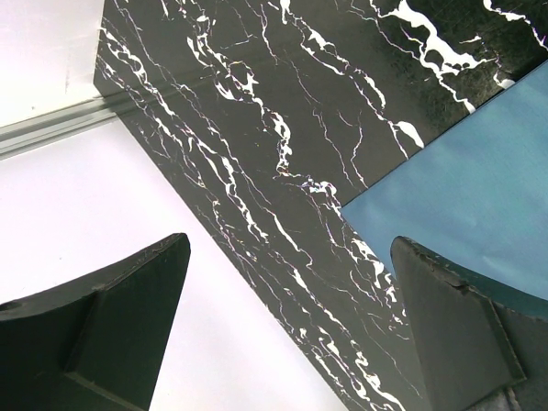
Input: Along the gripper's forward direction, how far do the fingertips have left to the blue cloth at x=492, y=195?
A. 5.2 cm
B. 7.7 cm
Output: B. 7.7 cm
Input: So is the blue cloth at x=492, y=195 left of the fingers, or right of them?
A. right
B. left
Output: A. right
